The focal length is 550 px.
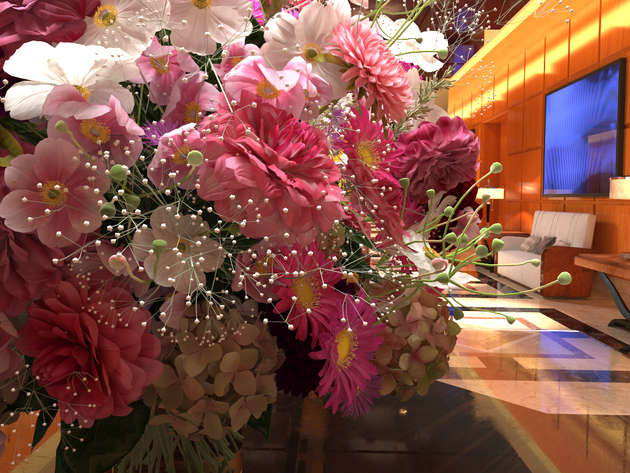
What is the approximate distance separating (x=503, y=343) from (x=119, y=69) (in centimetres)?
110

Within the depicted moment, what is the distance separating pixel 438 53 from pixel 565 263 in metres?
6.02

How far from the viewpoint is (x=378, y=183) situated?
0.45 meters

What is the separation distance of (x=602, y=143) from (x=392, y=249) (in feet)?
21.3

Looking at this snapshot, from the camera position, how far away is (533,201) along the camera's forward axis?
27.1 feet

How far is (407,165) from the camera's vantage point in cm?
52

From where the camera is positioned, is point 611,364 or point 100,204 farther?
point 611,364

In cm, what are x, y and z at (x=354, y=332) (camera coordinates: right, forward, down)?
(3, 42, 9)

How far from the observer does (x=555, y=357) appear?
1127 millimetres

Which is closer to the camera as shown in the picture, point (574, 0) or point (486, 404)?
point (486, 404)

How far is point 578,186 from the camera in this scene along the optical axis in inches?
262

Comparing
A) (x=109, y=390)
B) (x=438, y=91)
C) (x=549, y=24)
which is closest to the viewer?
(x=109, y=390)

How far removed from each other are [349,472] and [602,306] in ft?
19.0

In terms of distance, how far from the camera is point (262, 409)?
1.40ft

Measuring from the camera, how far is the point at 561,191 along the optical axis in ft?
23.4

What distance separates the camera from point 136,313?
382 millimetres

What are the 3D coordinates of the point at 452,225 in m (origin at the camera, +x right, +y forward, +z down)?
(0.15, 0.58, 0.01)

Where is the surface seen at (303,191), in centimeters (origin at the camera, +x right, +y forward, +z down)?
(-1, 35, -1)

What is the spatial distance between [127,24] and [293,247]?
0.65ft

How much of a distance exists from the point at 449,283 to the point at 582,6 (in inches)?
150

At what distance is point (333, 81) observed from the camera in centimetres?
43

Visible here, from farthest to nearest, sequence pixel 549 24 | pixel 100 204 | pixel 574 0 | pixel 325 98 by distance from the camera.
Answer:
pixel 549 24
pixel 574 0
pixel 325 98
pixel 100 204

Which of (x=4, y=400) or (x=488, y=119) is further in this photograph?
(x=488, y=119)
